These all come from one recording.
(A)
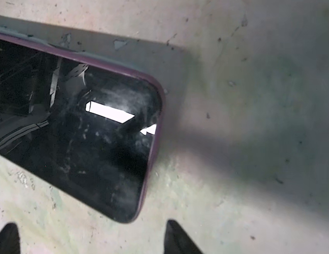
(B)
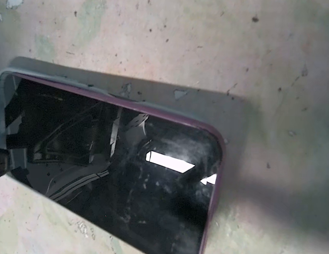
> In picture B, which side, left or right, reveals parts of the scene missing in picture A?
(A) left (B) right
A
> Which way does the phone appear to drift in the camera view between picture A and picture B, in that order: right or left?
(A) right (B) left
A
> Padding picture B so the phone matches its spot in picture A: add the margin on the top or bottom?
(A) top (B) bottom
B
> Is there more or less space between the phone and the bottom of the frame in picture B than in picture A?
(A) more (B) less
B
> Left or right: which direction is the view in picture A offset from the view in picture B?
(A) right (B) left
A
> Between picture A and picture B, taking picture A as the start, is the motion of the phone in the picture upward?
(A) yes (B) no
B
